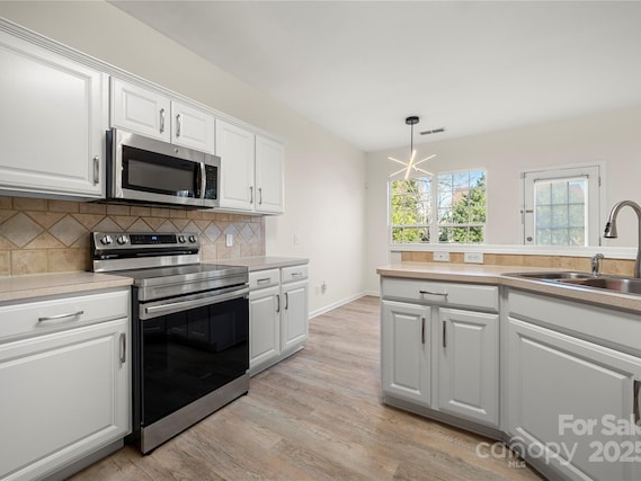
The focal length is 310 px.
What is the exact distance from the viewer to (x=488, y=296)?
168 cm

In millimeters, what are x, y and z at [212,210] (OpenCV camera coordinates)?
(-889, -249, 2524)

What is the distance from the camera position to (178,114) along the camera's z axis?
6.93 feet

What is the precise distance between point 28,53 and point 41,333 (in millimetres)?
1285

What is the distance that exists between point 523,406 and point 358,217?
4.34 m

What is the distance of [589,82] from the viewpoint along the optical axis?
10.9 ft

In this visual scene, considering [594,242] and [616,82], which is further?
[594,242]

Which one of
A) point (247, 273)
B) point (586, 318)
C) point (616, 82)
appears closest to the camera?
point (586, 318)

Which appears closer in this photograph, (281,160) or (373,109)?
(281,160)

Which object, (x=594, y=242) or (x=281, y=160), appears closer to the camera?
(x=281, y=160)

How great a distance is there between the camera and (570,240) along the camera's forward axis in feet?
14.2

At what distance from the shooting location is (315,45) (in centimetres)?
259

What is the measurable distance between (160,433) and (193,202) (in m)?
1.39

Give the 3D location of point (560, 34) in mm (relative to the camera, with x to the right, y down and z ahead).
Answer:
(1894, -1633, 2507)

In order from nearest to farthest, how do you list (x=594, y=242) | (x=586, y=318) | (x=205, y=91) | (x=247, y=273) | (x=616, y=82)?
(x=586, y=318), (x=247, y=273), (x=205, y=91), (x=616, y=82), (x=594, y=242)

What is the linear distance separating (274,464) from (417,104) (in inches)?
151

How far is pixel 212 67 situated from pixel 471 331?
301cm

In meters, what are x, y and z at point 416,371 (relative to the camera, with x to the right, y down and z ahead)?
(0.57, 0.79, 1.90)

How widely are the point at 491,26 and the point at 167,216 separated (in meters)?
2.87

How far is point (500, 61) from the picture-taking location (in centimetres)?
286

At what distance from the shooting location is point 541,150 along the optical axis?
4492mm

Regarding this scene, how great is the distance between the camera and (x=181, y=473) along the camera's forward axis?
1471 mm

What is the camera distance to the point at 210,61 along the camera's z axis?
2.80 meters
